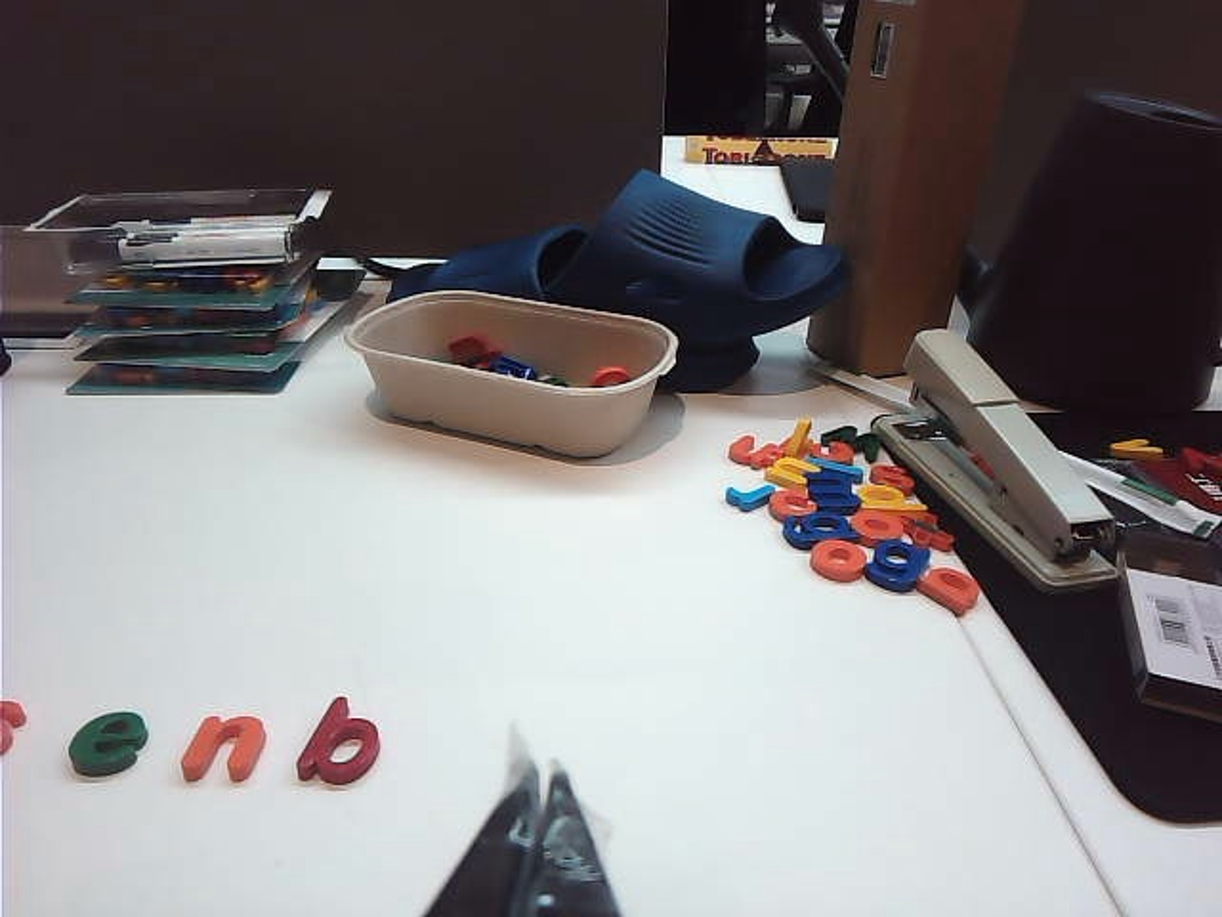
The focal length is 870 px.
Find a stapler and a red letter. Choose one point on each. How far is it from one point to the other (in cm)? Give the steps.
Stapler: pixel (969, 440), depth ≈ 42.7 cm
Red letter: pixel (337, 730), depth ≈ 29.6 cm
Offset in the image plane ≈ 28.5 cm
Depth offset = 42.7 − 29.6 = 13.1 cm
Straight-line distance = √(offset in the image plane² + depth offset²) = √(28.5² + 13.1²) = 31.4 cm
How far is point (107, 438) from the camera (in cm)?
48.2
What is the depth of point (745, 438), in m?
0.485
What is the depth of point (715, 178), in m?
1.097
